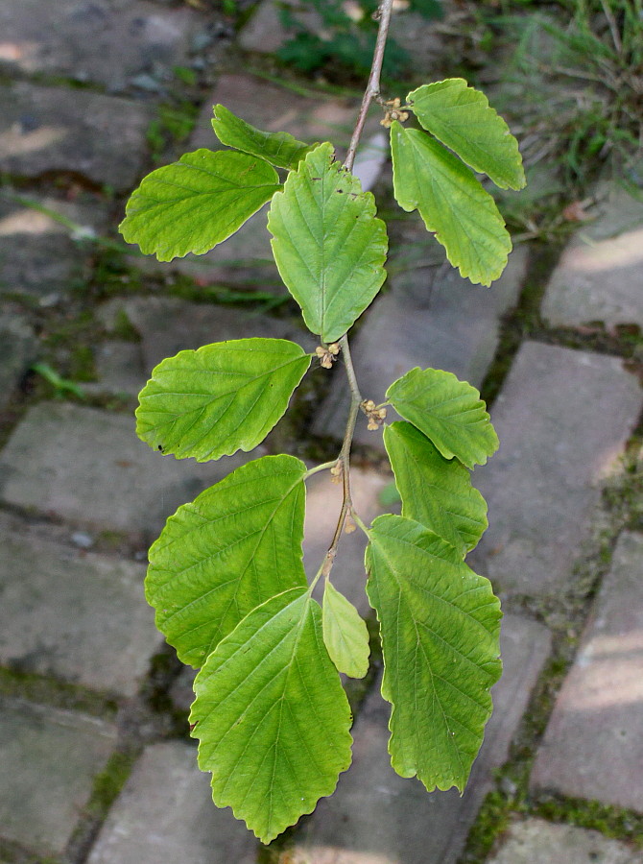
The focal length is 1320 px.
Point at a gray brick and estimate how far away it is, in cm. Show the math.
Location: (422, 329)
Endpoints: (313, 429), (522, 247)
Apparent size = sqrt((522 - 313)**2 + (429 - 247)**2) = 277 px
Real size ~ 18.8 cm
Depth = focal length * real size / apparent size = 1320 * 18.8 / 277 = 89.6 cm
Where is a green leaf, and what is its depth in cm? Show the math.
Location: (432, 650)
Endpoints: (413, 521), (449, 786)
Apparent size = sqrt((449 - 413)**2 + (786 - 521)**2) = 267 px
Real size ~ 10.9 cm
Depth = focal length * real size / apparent size = 1320 * 10.9 / 267 = 53.9 cm
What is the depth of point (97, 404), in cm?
88.4
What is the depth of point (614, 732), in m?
0.75
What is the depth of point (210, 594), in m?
0.55
